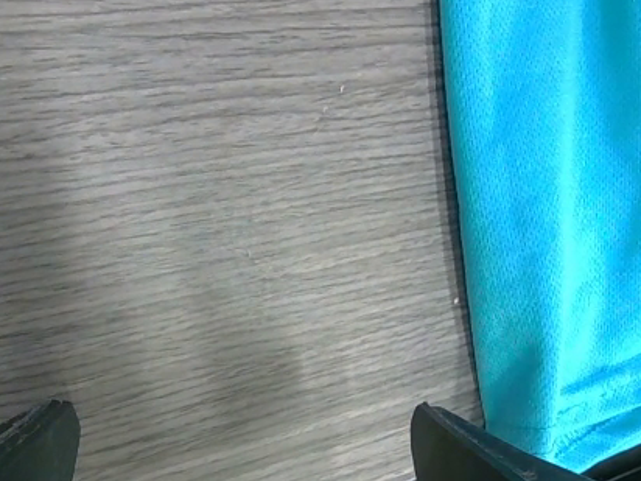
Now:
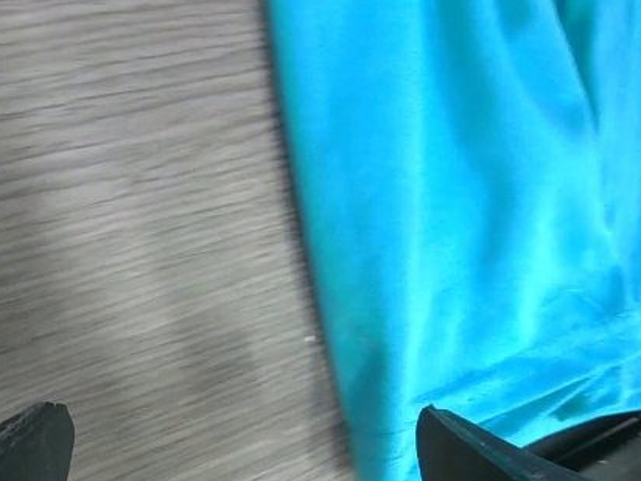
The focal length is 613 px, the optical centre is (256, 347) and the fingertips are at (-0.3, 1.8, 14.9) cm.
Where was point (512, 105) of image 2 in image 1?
out of view
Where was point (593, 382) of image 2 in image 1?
out of view
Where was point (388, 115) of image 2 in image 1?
[549, 113]
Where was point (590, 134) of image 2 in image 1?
out of view
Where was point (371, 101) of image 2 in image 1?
[534, 99]
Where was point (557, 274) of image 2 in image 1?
out of view
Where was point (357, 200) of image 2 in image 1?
[518, 199]
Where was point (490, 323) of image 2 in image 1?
[626, 318]
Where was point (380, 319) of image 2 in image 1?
[536, 317]
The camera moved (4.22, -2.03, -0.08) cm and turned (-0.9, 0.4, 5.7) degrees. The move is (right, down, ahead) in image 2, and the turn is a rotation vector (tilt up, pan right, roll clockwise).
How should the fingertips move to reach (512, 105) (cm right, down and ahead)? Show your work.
Same point in image 1: out of view, so can't triangulate
Depth ≈ 19.0 cm
Right of the camera = (x - centre x) * depth / focal length = (512 - 256) * 19.0 / 613 = 7.9 cm
Down from the camera = (y - centre y) * depth / focal length = (105 - 347) * 19.0 / 613 = -7.5 cm
Offset = (right, down, depth) - fingertips = (7.9, -7.5, 19.0) - (-0.3, 1.8, 14.9) = (8.2, -9.3, 4.1) cm
Between the fingers? no
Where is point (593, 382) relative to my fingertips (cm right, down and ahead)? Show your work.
Same point in image 1: out of view, so can't triangulate
Depth ≈ 23.1 cm
Right of the camera = (x - centre x) * depth / focal length = (593 - 256) * 23.1 / 613 = 12.7 cm
Down from the camera = (y - centre y) * depth / focal length = (382 - 347) * 23.1 / 613 = 1.3 cm
Offset = (right, down, depth) - fingertips = (12.7, 1.3, 23.1) - (-0.3, 1.8, 14.9) = (13.0, -0.5, 8.2) cm
Between the fingers? no
